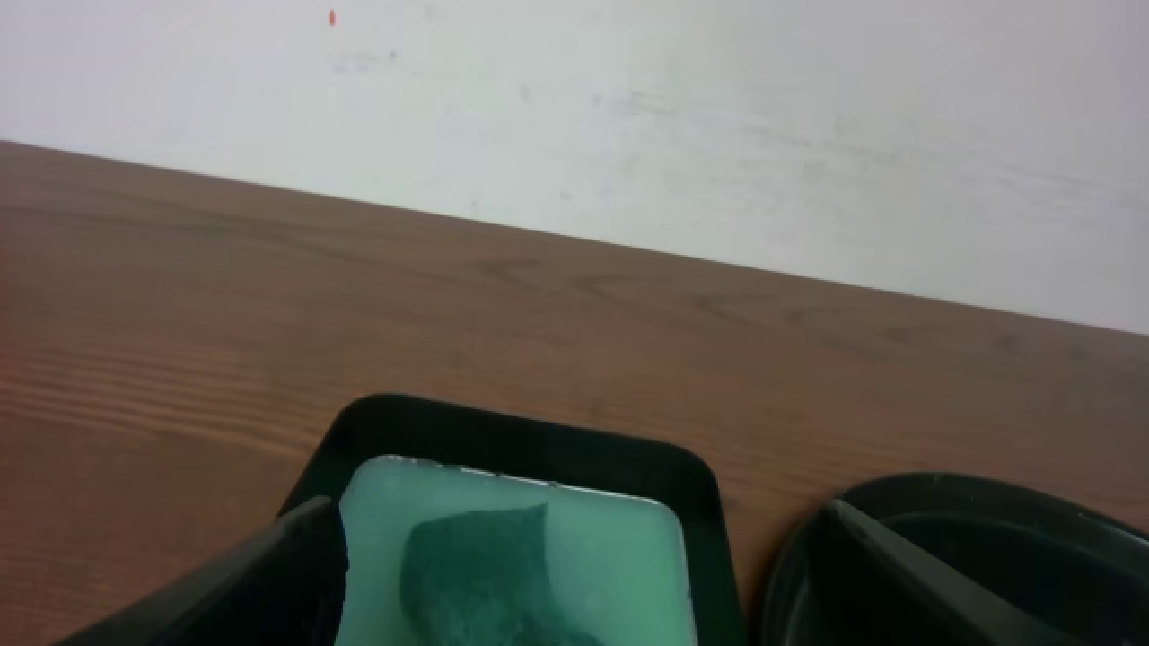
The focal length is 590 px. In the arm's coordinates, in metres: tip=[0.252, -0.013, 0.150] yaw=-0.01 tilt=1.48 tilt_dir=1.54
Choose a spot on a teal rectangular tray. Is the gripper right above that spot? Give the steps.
Teal rectangular tray: at (521, 431)
Going straight down, the gripper lands: below the image
Offset right in the image ≈ -0.003 m
Offset up in the image ≈ 0.166 m
Image right, in the arm's axes = (cos(yaw), sin(yaw)) = (cos(-0.01), sin(-0.01)) = (1.000, -0.010)
Image up, in the arm's axes = (-sin(yaw), cos(yaw)) = (0.010, 1.000)
Move = offset right · image right + offset up · image up = -0.003 · (1.000, -0.010) + 0.166 · (0.010, 1.000) = (-0.001, 0.166) m
New position = tip + move = (0.252, -0.013) + (-0.001, 0.166) = (0.251, 0.153) m
Distance to move = √((-0.001)² + 0.166²) = 0.166 m
Lined up (within 0.02 m)? 0.166 ≥ 0.02, so no
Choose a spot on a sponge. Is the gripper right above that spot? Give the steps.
Sponge: at (478, 575)
Going straight down, the gripper lands: below the image
Offset right in the image ≈ -0.013 m
Offset up in the image ≈ 0.081 m
Image right, in the arm's axes = (cos(yaw), sin(yaw)) = (cos(-0.01), sin(-0.01)) = (1.000, -0.010)
Image up, in the arm's axes = (-sin(yaw), cos(yaw)) = (0.010, 1.000)
Move = offset right · image right + offset up · image up = -0.013 · (1.000, -0.010) + 0.081 · (0.010, 1.000) = (-0.012, 0.081) m
New position = tip + move = (0.252, -0.013) + (-0.012, 0.081) = (0.240, 0.068) m
Distance to move = √((-0.012)² + 0.081²) = 0.082 m
Lined up (within 0.02 m)? 0.082 ≥ 0.02, so no
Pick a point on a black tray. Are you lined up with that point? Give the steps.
Black tray: at (934, 494)
Going straight down, the gripper lands: below the image
Offset right in the image ≈ 0.253 m
Offset up in the image ≈ 0.185 m
Image right, in the arm's axes = (cos(yaw), sin(yaw)) = (cos(-0.01), sin(-0.01)) = (1.000, -0.010)
Image up, in the arm's axes = (-sin(yaw), cos(yaw)) = (0.010, 1.000)
Move = offset right · image right + offset up · image up = 0.253 · (1.000, -0.010) + 0.185 · (0.010, 1.000) = (0.255, 0.182) m
New position = tip + move = (0.252, -0.013) + (0.255, 0.182) = (0.507, 0.169) m
Distance to move = √(0.255² + 0.182²) = 0.313 m
Lined up (within 0.02 m)? 0.313 ≥ 0.02, so no
